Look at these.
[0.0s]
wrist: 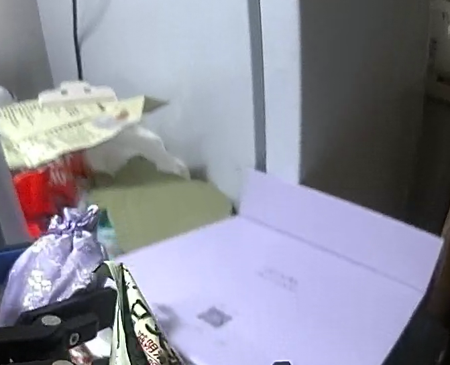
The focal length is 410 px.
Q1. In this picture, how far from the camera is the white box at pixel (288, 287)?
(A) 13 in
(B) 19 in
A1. (A)

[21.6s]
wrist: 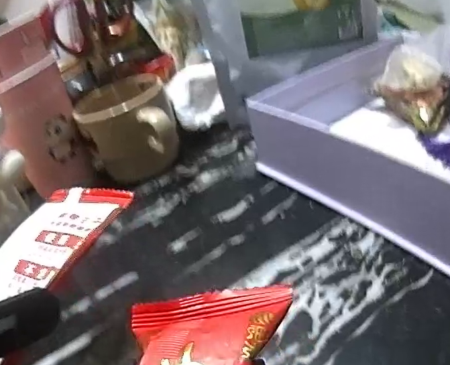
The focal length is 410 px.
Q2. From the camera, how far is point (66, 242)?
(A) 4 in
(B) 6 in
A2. (B)

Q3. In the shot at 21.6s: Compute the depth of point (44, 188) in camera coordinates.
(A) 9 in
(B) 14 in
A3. (B)

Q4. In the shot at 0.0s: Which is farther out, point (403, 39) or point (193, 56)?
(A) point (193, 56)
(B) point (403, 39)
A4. (B)

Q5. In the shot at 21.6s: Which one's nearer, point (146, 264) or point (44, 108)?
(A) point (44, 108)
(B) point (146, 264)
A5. (B)

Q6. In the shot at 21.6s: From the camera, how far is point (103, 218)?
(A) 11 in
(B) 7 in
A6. (B)

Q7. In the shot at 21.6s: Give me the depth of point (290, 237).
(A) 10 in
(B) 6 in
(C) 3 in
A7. (A)

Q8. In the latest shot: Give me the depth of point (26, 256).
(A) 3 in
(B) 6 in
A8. (B)

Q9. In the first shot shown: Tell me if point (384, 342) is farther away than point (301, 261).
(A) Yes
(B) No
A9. (B)

